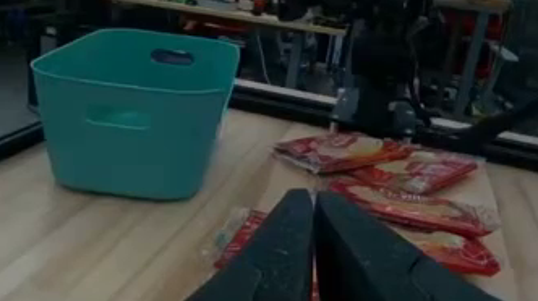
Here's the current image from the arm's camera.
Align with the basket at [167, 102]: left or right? left
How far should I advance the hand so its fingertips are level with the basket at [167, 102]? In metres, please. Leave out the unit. 0.362
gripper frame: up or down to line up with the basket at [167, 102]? down
